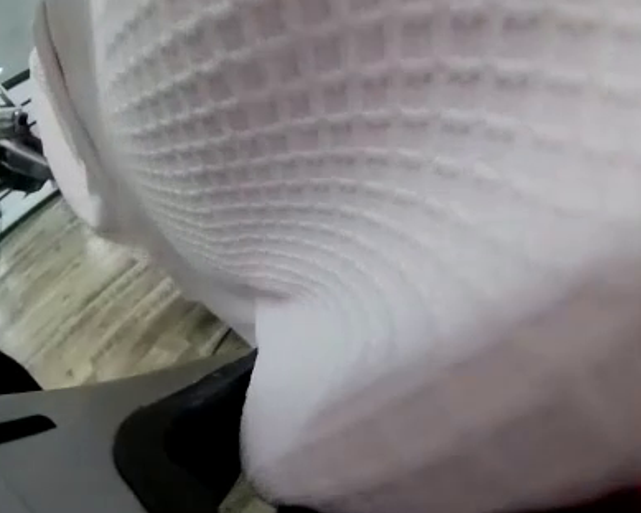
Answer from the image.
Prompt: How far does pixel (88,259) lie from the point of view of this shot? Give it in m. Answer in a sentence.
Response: The z-distance from the camera to pixel (88,259) is 0.892 m.

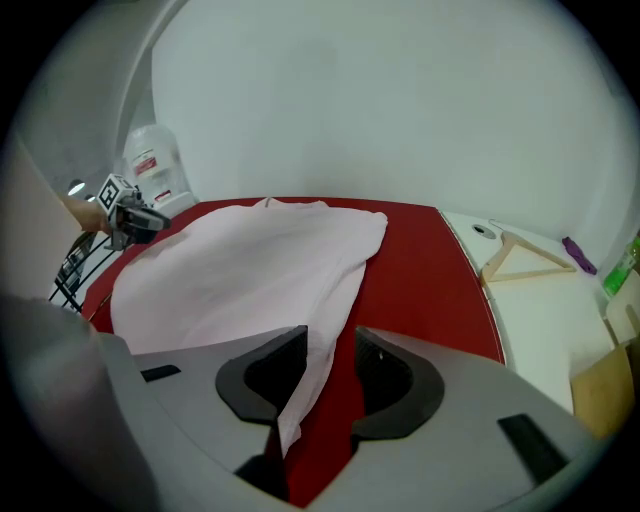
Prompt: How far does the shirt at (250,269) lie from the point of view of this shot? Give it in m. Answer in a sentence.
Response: The z-distance from the camera to the shirt at (250,269) is 0.210 m.

